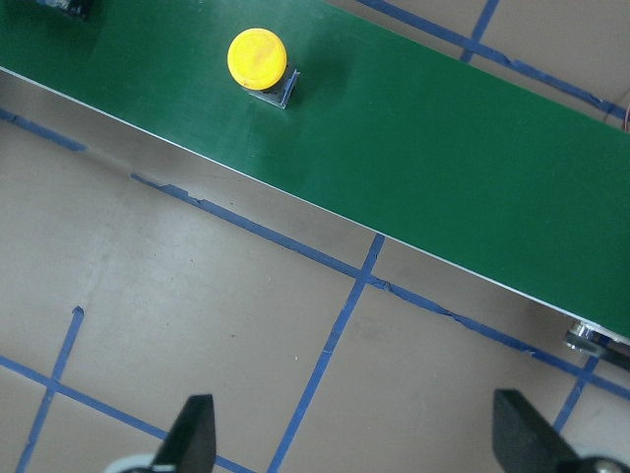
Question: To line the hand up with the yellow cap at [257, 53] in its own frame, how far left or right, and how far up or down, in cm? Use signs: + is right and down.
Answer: -5.4, -16.6

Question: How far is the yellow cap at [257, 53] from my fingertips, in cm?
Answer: 25.0

